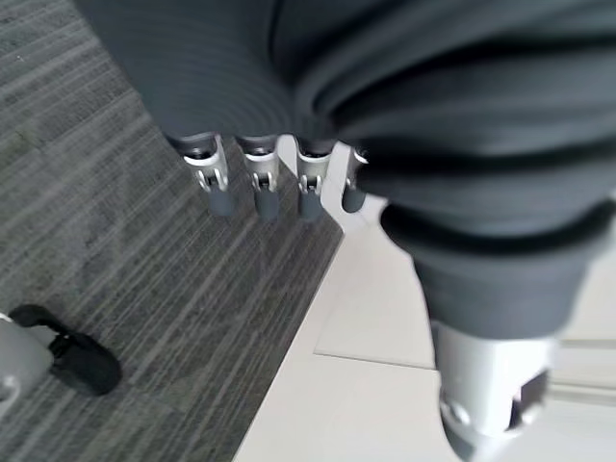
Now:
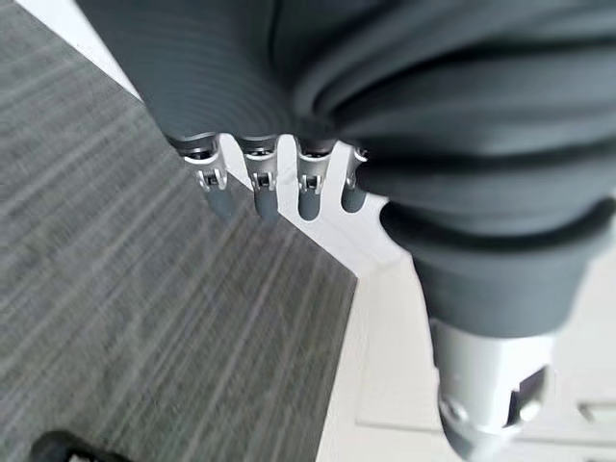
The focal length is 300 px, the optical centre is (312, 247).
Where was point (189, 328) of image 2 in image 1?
[169, 242]
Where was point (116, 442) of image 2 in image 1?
[89, 326]
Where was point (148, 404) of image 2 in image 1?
[122, 301]
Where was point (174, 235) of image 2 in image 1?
[165, 152]
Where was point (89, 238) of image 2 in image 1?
[80, 138]
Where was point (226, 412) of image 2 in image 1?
[196, 323]
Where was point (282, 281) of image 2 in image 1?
[267, 219]
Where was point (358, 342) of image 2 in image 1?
[331, 287]
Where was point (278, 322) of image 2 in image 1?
[257, 256]
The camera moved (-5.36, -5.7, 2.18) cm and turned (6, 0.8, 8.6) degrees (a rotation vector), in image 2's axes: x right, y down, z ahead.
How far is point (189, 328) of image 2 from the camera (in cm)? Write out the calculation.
Match in image 1: (169, 242)
Lens distortion: small
Without the rotation = (169, 242) rotated by (-6, -0.8, -8.6) degrees = (166, 296)
Parallax in y = 296 − 328 = -32 px
Pixels from centre = 296 − 247 = 49 px
Depth = (focal length × move down − pixels from centre × move ahead) ÷ parallax = (300 × (-5.7) − 49 × 2.18) ÷ (-32) = (-1710 − 106.82) ÷ (-32) = -1816.82 ÷ (-32) = 56.8 cm
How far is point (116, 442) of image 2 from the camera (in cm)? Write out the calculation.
Match in image 1: (89, 326)
Lens distortion: small
Without the rotation = (89, 326) rotated by (-6, -0.8, -8.6) degrees = (91, 397)
Parallax in y = 397 − 442 = -45 px
Pixels from centre = 397 − 247 = 150 px
Depth = (focal length × move down − pixels from centre × move ahead) ÷ parallax = (300 × (-5.7) − 150 × 2.18) ÷ (-45) = (-1710 − 327) ÷ (-45) = -2037 ÷ (-45) = 45.3 cm
